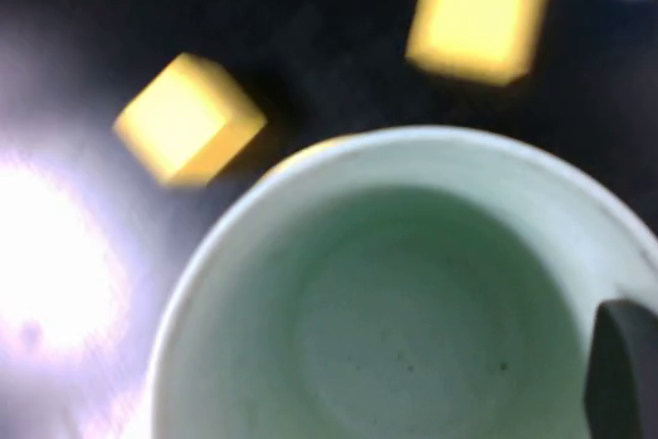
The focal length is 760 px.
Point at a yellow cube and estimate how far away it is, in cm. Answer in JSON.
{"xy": [190, 121], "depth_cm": 31.2}
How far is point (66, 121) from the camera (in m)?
0.367
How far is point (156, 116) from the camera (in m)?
0.316
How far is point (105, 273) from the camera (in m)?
0.357
